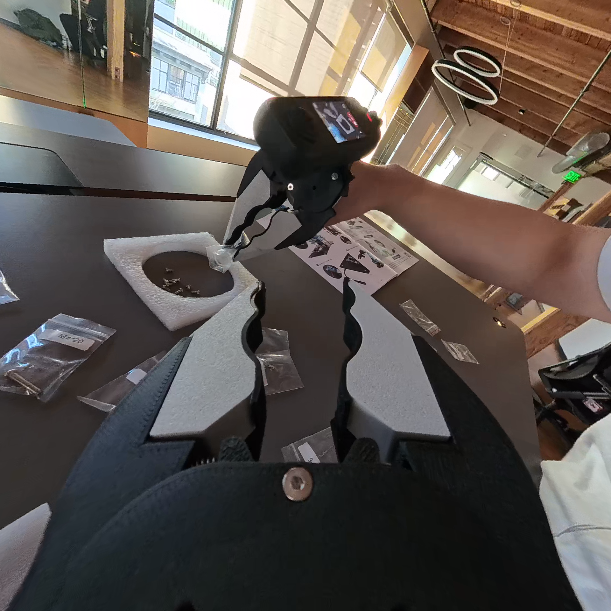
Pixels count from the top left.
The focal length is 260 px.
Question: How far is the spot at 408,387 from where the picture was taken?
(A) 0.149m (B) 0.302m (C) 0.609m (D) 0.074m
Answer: D

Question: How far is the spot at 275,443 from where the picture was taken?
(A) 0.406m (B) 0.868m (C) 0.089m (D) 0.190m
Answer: D

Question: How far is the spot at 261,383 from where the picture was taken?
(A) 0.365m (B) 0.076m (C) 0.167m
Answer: B

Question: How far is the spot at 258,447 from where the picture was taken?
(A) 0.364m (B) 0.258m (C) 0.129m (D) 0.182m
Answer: D

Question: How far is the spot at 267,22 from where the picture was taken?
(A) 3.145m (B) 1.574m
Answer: A

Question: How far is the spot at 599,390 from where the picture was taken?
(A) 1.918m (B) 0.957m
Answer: A

